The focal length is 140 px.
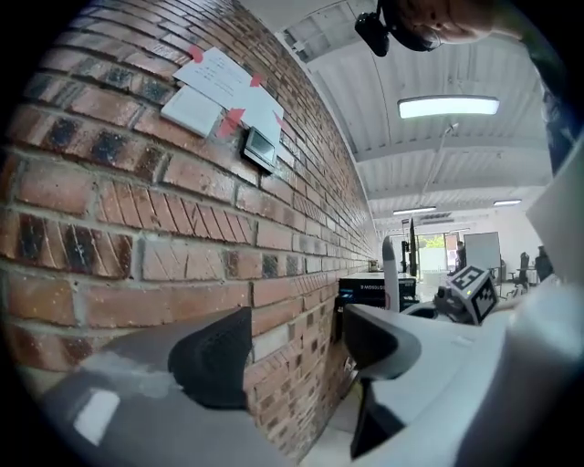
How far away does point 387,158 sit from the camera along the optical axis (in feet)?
5.573

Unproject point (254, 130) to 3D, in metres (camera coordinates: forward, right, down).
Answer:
(0.248, -0.091, -0.233)

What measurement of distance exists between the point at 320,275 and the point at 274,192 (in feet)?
1.085

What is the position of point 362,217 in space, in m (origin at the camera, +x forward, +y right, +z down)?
(1.669, 0.860, -0.265)

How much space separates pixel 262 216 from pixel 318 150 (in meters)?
0.516

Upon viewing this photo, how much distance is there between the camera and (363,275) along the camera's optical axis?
73.2cm

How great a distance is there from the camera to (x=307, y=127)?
20.07 inches

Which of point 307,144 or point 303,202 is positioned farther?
point 307,144

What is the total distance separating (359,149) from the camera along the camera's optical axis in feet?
5.894

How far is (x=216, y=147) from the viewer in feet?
0.631

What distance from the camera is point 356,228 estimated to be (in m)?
1.169

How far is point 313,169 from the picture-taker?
510 mm

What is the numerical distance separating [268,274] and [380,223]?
4.616 meters

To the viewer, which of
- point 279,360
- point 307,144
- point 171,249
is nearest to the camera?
point 171,249

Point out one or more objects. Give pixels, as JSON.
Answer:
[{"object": "broom handle", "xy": [390, 275]}]

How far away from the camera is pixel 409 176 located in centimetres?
218.0

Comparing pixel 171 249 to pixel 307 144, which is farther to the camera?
pixel 307 144

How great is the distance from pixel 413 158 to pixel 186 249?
2968 mm
